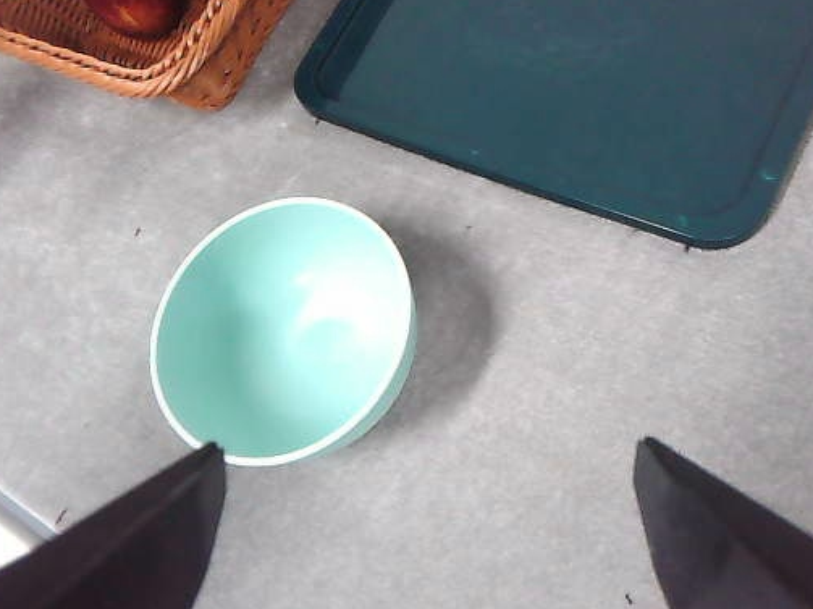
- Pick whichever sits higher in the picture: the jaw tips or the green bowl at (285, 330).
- the green bowl at (285, 330)
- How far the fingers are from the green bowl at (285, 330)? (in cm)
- 25.8 cm
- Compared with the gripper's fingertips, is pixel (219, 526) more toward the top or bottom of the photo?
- bottom
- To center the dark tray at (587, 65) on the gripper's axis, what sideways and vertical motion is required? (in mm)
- 81 mm to the right / 43 mm up
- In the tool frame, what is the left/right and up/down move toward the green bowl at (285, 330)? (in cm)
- 7.4 cm to the left / 8.2 cm down
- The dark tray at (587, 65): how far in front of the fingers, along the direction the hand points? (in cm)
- 28.8 cm
